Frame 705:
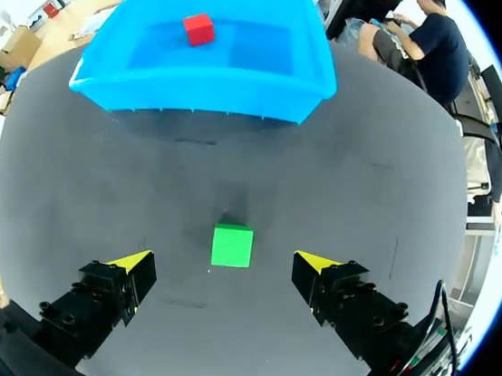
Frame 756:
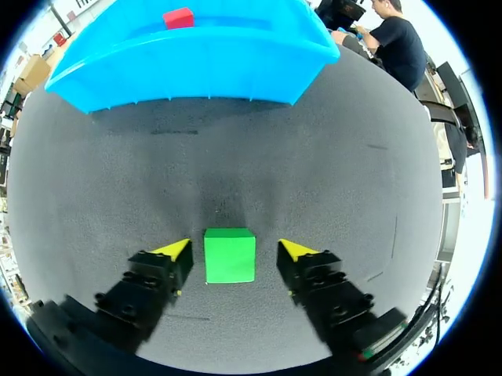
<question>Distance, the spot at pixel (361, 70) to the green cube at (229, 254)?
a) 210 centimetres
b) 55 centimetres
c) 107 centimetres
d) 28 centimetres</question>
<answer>d)</answer>
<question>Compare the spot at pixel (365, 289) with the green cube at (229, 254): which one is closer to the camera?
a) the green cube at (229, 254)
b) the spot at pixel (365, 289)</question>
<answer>a)</answer>
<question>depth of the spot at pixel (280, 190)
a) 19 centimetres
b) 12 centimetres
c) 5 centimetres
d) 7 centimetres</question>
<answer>b)</answer>
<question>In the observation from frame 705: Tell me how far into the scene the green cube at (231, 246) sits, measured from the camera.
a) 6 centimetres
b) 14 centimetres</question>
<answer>b)</answer>
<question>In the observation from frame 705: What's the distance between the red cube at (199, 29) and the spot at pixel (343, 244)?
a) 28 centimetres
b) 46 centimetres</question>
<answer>a)</answer>
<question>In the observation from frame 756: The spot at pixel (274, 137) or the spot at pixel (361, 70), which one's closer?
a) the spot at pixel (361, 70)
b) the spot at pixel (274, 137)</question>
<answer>b)</answer>
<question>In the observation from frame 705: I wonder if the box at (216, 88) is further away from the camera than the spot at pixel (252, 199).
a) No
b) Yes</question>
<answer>a)</answer>
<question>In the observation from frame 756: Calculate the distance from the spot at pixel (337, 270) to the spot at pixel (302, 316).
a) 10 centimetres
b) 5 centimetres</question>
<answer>a)</answer>
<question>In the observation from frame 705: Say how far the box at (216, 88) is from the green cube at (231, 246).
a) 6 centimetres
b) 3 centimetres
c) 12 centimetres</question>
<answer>c)</answer>
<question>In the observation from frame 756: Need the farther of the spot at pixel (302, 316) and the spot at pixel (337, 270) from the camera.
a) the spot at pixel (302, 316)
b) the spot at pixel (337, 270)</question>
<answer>a)</answer>
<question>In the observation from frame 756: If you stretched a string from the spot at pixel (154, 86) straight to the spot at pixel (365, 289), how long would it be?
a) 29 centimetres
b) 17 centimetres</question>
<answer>a)</answer>
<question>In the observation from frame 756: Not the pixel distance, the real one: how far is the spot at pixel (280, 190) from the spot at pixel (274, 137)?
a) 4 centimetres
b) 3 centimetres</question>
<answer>a)</answer>
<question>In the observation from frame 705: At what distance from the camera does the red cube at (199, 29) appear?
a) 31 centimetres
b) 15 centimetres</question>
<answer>b)</answer>
